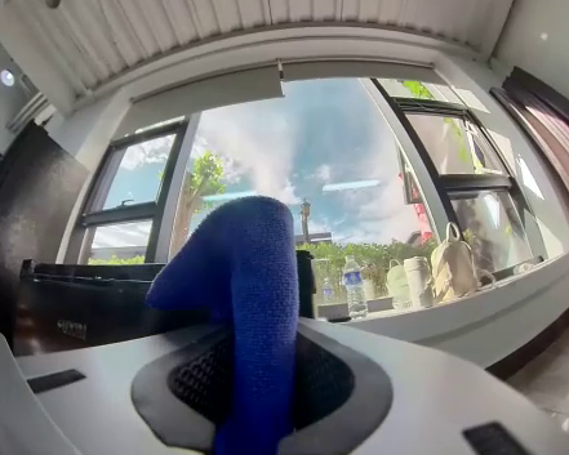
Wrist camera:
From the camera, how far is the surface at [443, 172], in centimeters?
roughly 119 centimeters

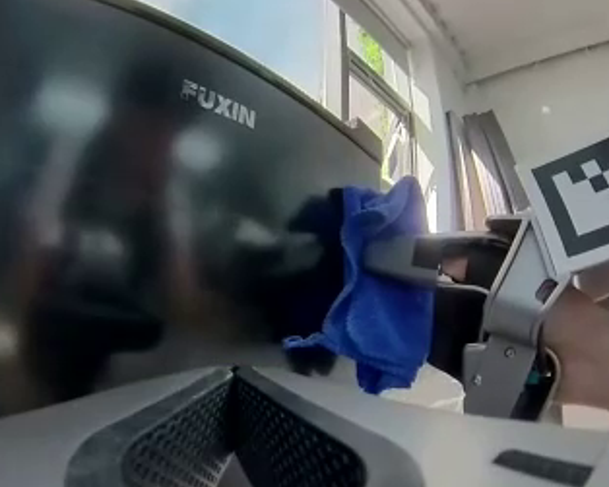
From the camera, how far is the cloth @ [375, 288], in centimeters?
roughly 22 centimeters

